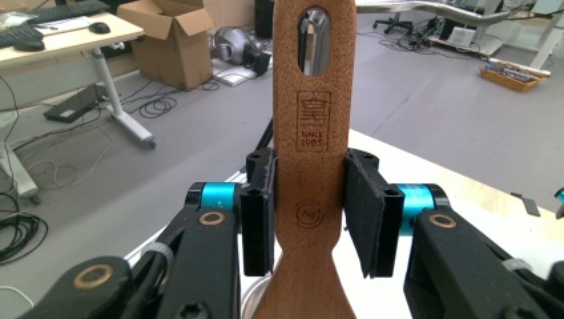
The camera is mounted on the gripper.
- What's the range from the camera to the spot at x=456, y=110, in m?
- around 2.13 m
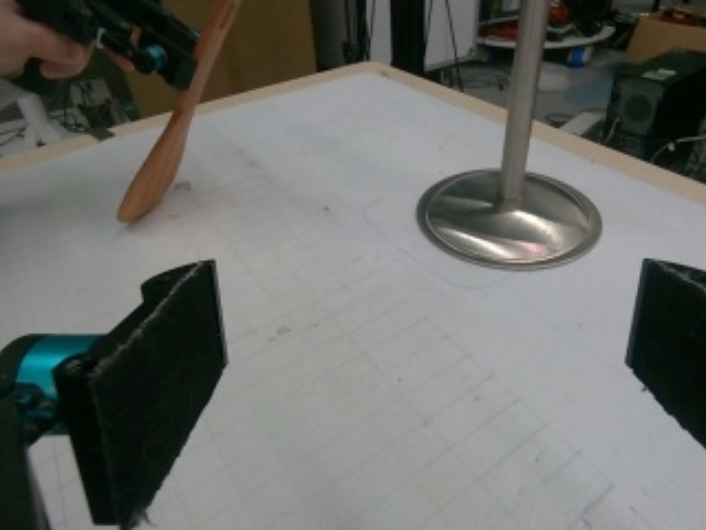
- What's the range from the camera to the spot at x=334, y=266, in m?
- around 0.36 m
